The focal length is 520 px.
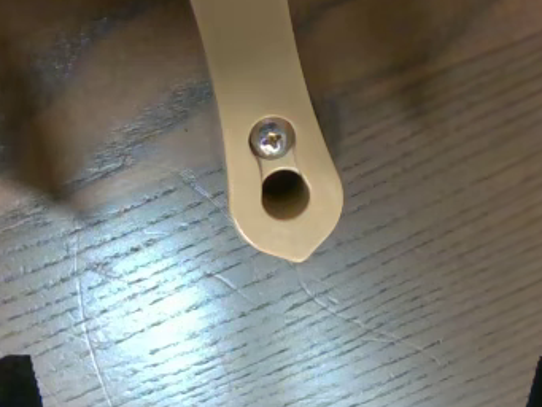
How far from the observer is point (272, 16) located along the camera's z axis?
0.10 metres

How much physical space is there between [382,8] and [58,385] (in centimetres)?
12.7

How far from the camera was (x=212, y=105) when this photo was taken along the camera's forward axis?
0.12 meters

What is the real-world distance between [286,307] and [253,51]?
0.07 meters

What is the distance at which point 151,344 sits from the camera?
0.14 metres

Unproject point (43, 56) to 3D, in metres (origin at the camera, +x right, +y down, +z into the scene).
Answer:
(-0.047, -0.031, 0.108)

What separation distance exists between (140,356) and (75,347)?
1.7 cm

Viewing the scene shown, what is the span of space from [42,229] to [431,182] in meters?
0.10

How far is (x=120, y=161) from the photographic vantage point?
0.12 meters

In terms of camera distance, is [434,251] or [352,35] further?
[434,251]

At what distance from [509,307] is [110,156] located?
0.387 ft

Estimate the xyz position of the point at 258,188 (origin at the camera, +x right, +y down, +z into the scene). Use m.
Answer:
(-0.003, -0.003, 0.109)

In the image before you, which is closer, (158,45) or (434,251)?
(158,45)

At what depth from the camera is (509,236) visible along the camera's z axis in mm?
139

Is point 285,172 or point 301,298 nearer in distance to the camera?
point 285,172

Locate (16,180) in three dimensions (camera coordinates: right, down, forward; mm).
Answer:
(-58, -5, 118)

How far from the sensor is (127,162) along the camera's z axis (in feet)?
0.39

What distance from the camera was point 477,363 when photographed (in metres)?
0.16

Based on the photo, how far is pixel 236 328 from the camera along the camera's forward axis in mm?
140

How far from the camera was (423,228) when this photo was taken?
0.442 ft

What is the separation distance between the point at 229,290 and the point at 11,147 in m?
0.06
